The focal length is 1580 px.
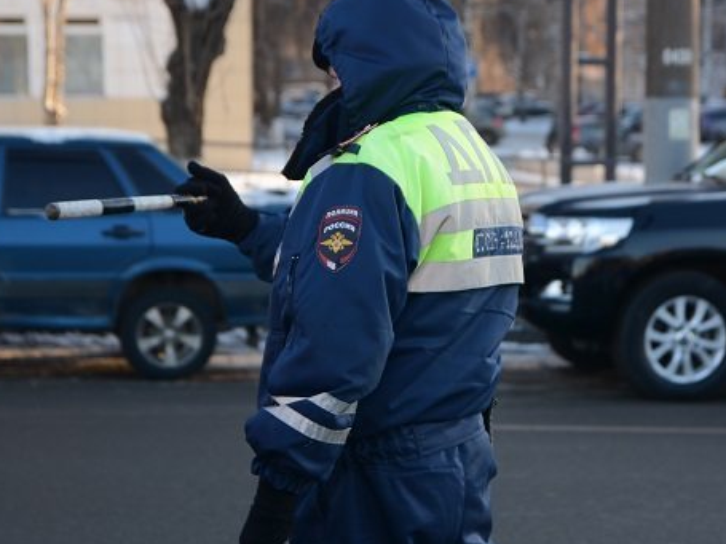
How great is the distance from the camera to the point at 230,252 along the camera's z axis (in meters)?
10.3

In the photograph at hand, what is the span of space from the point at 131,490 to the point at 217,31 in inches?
318

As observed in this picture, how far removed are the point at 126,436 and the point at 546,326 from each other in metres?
2.82

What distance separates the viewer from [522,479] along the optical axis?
7.48 meters

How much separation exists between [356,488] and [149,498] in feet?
13.5

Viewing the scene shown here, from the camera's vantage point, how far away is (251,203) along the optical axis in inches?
416

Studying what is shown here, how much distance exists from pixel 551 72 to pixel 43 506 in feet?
240

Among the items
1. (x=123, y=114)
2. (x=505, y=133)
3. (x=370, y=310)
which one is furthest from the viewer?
(x=505, y=133)

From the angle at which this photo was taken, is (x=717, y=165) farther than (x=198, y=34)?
No

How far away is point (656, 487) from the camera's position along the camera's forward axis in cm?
732

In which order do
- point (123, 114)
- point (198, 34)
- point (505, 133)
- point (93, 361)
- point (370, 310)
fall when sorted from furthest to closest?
1. point (505, 133)
2. point (123, 114)
3. point (198, 34)
4. point (93, 361)
5. point (370, 310)

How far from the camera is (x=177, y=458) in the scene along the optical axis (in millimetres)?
7912

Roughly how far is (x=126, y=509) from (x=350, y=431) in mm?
3988

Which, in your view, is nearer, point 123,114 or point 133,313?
point 133,313

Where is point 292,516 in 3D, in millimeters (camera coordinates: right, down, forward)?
(-131, 457, 2967)

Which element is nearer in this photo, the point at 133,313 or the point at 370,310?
the point at 370,310

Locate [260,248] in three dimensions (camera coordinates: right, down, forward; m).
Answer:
(-0.24, -0.06, 3.79)

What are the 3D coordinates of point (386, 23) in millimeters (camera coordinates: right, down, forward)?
(47, -484, 3070)

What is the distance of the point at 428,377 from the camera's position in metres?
3.10

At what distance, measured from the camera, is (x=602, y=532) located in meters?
6.49

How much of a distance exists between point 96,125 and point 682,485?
2747cm

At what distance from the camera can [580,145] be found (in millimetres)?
38352

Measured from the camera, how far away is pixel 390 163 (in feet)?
9.89
